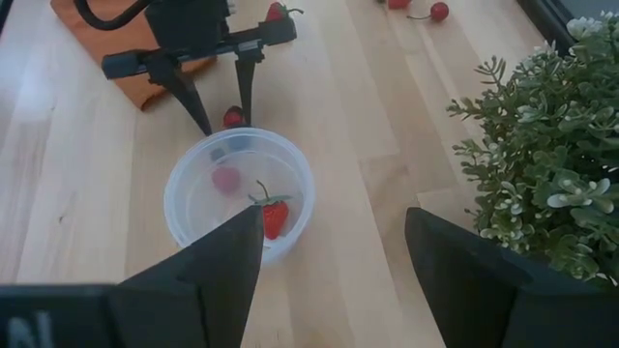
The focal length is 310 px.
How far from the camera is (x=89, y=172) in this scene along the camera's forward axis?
0.324m

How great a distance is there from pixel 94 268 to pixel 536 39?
0.570m

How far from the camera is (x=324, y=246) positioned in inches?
11.33

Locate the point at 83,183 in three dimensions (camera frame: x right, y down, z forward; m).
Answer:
(-0.230, 0.010, 0.318)

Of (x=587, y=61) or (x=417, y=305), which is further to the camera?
(x=417, y=305)

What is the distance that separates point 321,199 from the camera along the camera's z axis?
0.309m

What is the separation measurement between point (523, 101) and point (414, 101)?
0.641 ft

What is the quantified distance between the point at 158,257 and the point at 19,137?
0.223m

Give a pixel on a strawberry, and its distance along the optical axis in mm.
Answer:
(274, 215), 281 mm

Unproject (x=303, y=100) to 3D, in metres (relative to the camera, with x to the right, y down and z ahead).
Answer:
(-0.007, -0.085, 0.365)

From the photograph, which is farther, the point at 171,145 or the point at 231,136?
the point at 171,145

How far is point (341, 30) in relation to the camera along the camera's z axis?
0.417 metres

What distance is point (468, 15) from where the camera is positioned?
0.429 m

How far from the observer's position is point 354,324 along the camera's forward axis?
258 millimetres

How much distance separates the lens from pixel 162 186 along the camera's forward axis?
316mm

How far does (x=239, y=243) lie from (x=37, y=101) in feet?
1.416

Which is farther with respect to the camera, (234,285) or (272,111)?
(272,111)

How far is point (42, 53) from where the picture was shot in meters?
0.402
